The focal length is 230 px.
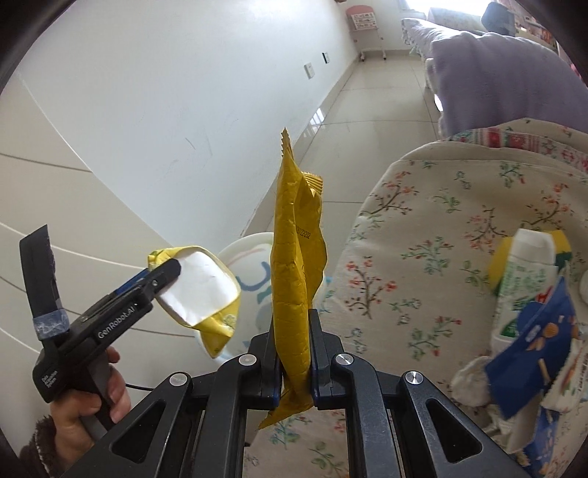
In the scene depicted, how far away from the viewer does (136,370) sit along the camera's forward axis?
0.281m

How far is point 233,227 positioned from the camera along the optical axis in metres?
0.650

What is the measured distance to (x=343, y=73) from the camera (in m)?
1.340

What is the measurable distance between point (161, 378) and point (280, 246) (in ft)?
1.382

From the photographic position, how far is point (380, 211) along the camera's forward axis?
245mm

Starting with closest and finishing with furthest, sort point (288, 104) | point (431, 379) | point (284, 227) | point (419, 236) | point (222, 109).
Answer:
point (284, 227), point (431, 379), point (419, 236), point (222, 109), point (288, 104)

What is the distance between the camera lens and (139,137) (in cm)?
34.5

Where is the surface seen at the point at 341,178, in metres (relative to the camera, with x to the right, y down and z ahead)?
(0.167, -0.293, 0.782)

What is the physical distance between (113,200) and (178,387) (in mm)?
337

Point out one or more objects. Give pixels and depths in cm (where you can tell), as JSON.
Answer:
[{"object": "bed", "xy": [423, 228], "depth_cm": 21.3}, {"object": "yellow wrapper", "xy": [294, 264], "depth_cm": 7.4}, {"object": "blue packet", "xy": [537, 346]}]

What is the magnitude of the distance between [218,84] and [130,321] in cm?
66.5

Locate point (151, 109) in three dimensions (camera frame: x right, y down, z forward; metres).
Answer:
(-0.321, -0.332, 0.347)

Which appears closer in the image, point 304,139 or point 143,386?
point 143,386

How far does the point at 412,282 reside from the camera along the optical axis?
0.193 meters

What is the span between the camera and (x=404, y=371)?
158 mm

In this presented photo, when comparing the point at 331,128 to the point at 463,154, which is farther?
the point at 331,128

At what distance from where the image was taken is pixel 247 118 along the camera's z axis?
0.621 meters

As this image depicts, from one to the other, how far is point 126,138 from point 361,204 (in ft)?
2.205
